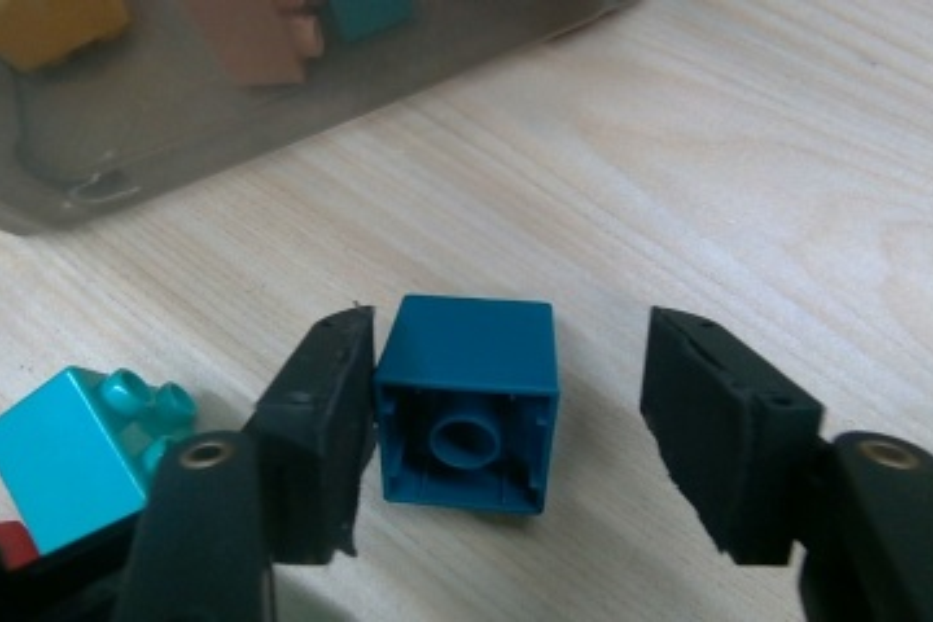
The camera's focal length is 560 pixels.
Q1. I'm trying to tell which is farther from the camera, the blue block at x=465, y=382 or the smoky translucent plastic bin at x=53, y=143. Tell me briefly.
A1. The smoky translucent plastic bin, by depth.

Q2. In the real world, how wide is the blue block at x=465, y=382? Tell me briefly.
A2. I'd put it at 2.8 cm.

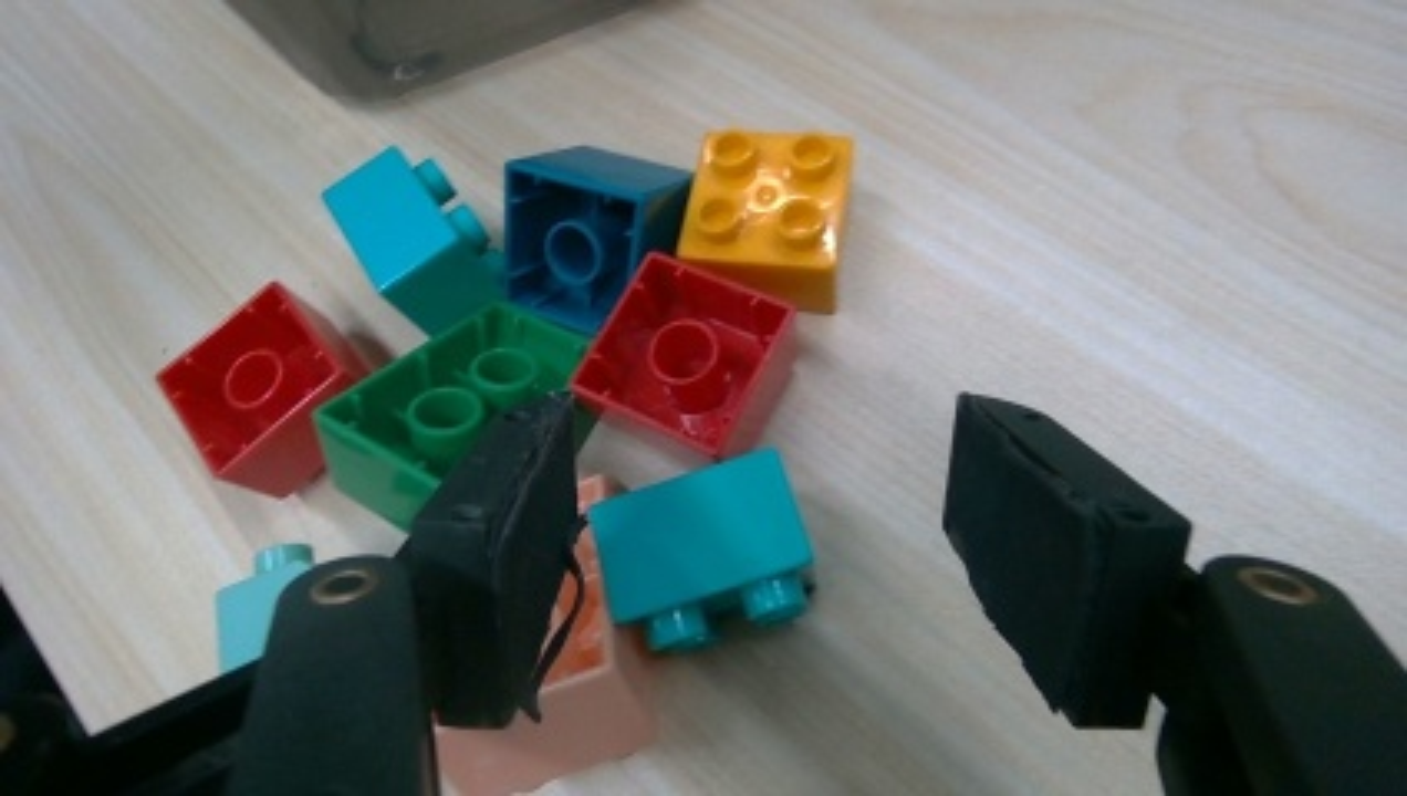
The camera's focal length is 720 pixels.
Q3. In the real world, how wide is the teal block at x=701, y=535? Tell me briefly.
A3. I'd put it at 2.3 cm.

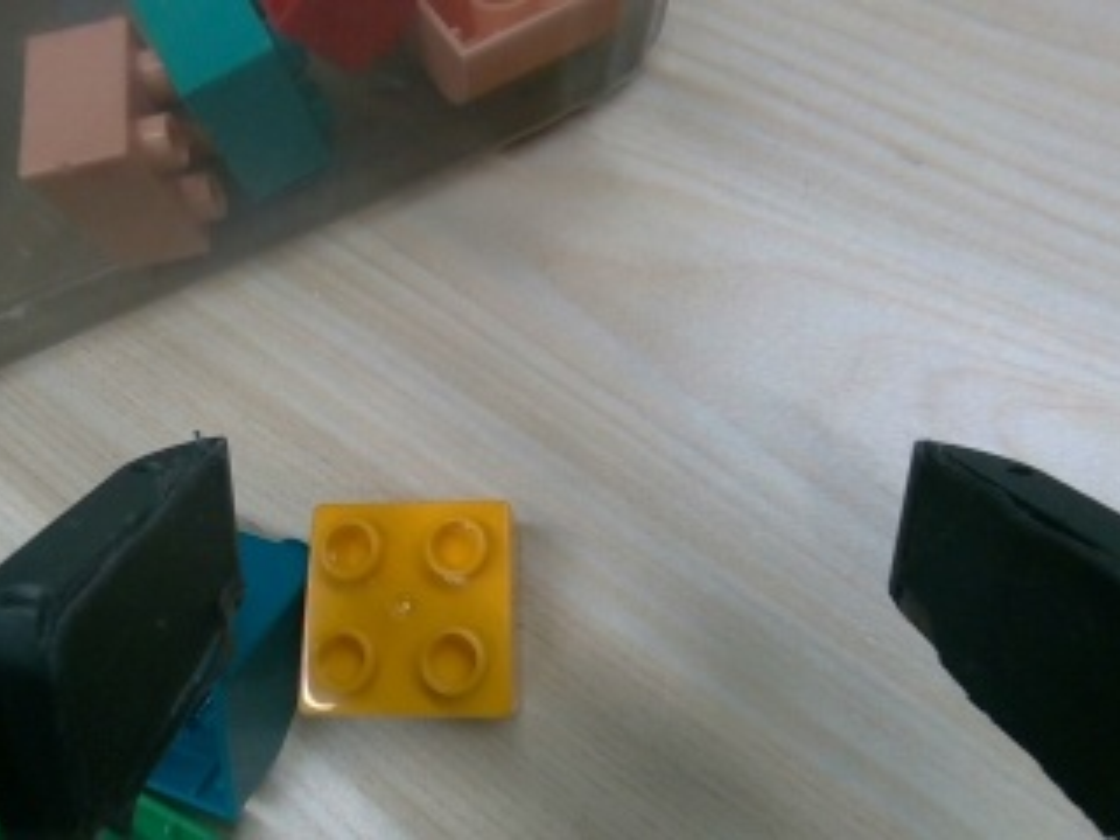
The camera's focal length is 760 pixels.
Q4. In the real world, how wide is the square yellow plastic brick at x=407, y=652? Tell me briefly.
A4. I'd put it at 3.1 cm.

